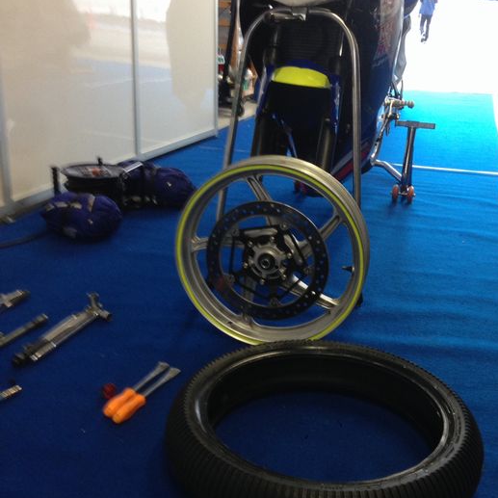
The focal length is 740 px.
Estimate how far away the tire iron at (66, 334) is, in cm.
178.3
